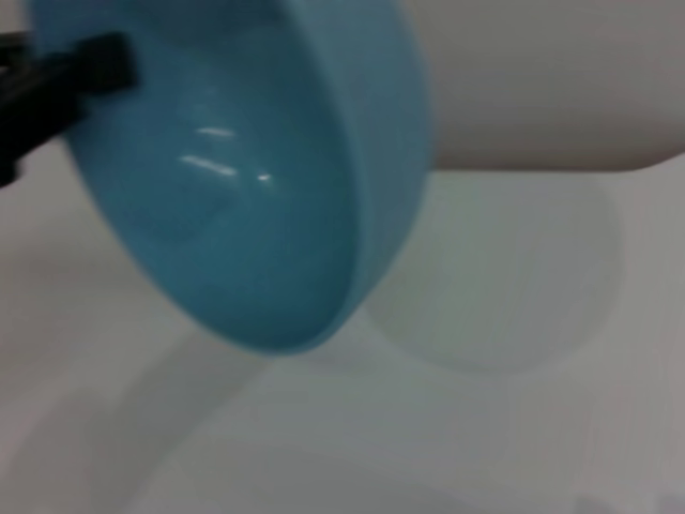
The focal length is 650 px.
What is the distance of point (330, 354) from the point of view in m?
0.389

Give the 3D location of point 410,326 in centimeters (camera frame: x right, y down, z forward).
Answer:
(3.6, 4.0, 38.3)

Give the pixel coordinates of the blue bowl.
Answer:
(246,181)

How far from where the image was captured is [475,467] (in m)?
0.331

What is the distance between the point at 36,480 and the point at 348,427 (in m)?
0.198

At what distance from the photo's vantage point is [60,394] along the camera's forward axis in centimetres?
42.7

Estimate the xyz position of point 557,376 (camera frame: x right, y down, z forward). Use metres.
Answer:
(0.109, 0.062, 0.342)

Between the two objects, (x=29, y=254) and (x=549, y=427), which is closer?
(x=549, y=427)

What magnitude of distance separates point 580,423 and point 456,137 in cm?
22.2

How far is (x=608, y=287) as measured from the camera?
357 mm

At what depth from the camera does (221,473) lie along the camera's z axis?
37.2 centimetres

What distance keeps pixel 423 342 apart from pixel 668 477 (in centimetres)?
13.8

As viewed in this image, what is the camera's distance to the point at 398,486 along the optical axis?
0.343 metres

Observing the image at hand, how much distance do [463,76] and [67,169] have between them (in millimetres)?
343

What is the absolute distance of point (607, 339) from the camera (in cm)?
34.3

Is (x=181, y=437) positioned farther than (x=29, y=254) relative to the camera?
No

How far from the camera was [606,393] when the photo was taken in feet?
1.082
